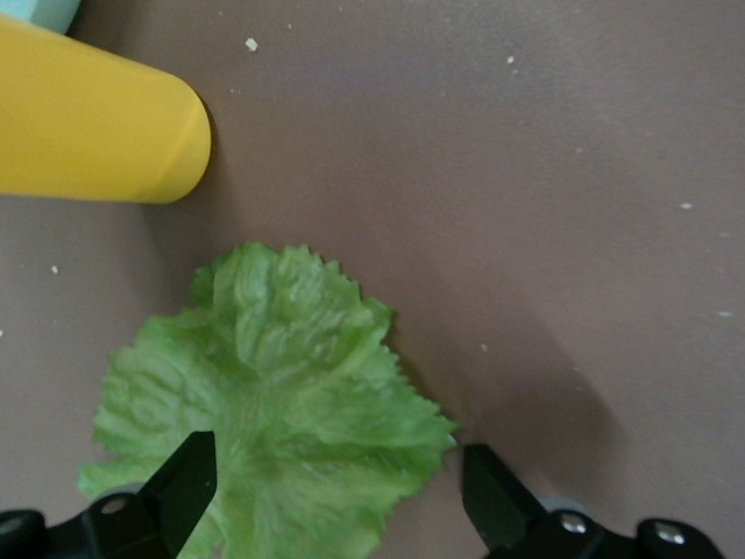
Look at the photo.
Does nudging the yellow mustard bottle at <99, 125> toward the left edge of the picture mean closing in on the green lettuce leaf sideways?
No.
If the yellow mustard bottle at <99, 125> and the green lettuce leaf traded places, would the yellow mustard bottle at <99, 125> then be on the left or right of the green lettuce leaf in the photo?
Right.
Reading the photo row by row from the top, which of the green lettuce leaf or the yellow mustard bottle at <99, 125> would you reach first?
The yellow mustard bottle.
